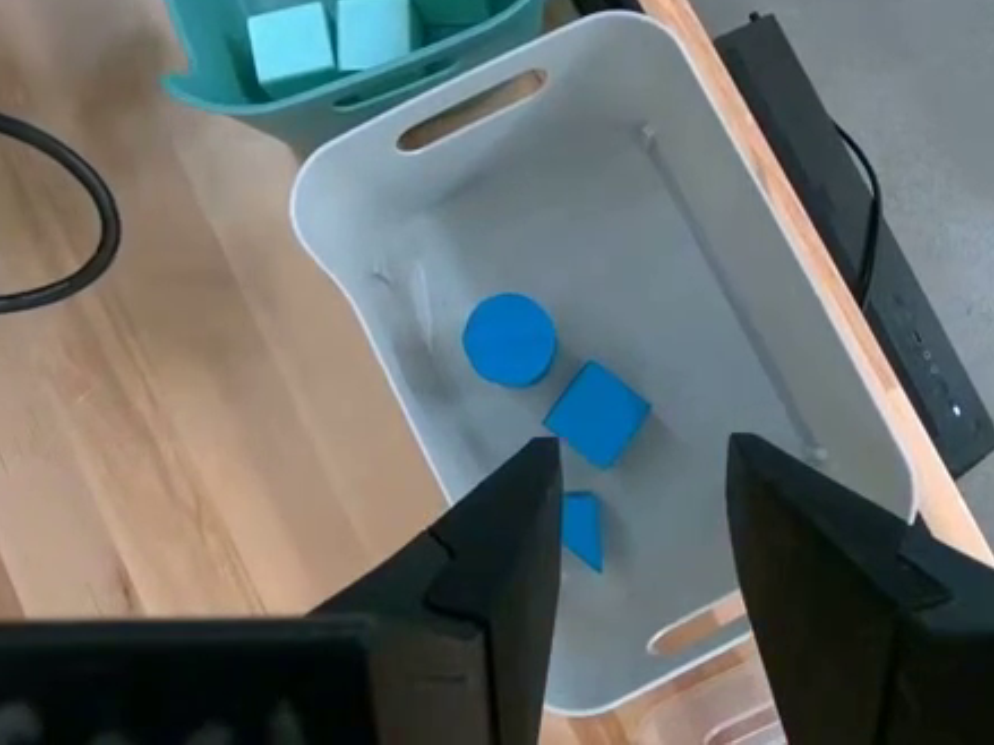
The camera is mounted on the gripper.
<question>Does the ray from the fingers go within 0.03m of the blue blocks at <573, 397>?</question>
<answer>nope</answer>
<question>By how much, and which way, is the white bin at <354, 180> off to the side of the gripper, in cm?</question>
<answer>9.1cm left</answer>
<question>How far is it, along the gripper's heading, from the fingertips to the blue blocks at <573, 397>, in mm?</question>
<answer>around 155mm</answer>
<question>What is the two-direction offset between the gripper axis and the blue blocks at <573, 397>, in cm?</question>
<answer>1.4cm left, 6.2cm down</answer>
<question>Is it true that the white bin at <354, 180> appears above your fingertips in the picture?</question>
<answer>yep</answer>
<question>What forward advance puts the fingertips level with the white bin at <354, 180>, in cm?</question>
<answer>around 16.4cm</answer>
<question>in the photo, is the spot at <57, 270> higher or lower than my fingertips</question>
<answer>higher</answer>
